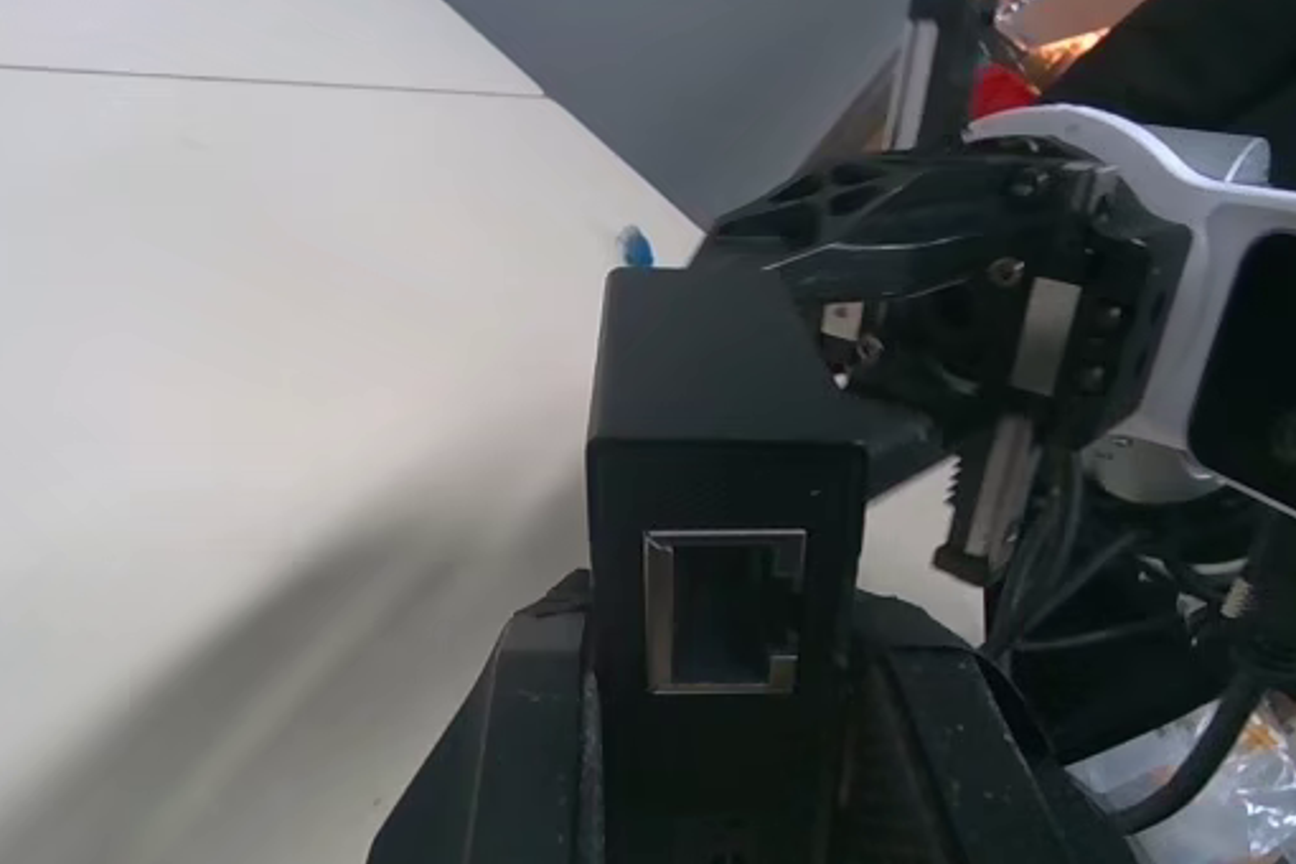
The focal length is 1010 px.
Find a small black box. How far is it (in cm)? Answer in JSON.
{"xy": [728, 458], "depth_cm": 7.3}
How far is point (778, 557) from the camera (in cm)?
7.5
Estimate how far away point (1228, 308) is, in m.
0.15
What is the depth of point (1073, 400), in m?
0.15
